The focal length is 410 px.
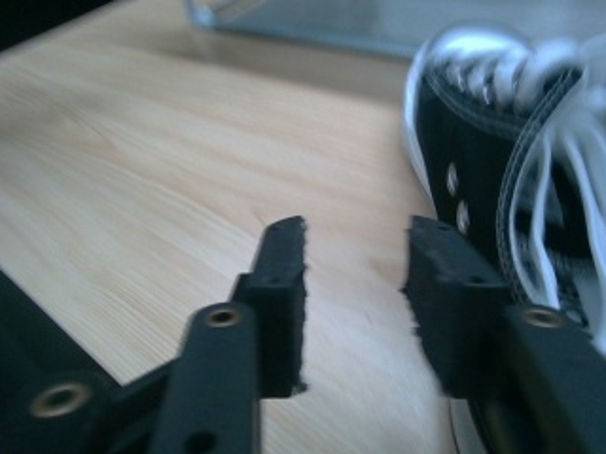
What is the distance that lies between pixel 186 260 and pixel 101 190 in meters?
0.097

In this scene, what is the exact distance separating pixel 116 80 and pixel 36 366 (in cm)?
27.9

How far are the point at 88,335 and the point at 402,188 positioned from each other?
6.60 inches

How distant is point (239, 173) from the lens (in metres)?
0.252

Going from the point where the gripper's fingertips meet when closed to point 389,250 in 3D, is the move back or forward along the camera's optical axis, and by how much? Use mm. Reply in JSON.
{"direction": "forward", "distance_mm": 79}

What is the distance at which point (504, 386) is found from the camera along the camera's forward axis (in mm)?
68

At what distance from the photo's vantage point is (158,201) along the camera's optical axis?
0.247 metres

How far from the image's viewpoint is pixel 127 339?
18.4 cm

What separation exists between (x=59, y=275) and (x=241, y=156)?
0.396ft

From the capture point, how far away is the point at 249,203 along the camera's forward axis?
0.759 ft

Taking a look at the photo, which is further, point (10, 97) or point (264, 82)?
point (10, 97)

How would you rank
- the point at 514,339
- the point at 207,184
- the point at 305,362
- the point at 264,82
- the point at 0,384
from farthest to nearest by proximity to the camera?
the point at 264,82
the point at 207,184
the point at 0,384
the point at 305,362
the point at 514,339

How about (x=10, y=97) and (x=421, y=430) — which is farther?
(x=10, y=97)

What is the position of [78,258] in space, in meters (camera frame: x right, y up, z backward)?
(-0.120, -0.017, -0.225)

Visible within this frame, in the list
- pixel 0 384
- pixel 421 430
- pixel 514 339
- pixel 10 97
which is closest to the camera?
pixel 514 339

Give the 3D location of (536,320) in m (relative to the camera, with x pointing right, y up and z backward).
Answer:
(0.039, -0.016, -0.067)

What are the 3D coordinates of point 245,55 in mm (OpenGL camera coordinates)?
(-51, 152, -366)

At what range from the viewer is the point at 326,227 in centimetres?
20.8

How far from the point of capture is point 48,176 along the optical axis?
11.27 inches

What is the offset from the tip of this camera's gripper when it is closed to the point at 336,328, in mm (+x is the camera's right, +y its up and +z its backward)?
(0, -35, -57)

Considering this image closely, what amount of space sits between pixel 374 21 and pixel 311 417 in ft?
1.119

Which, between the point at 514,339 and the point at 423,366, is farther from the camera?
the point at 423,366

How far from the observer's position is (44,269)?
22.4 centimetres

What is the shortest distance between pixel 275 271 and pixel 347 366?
0.093m

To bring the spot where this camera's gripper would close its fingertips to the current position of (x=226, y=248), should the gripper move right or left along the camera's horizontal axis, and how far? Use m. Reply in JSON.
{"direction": "left", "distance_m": 0.052}

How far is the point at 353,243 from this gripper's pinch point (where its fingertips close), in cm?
8.7

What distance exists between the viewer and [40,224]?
0.252 metres
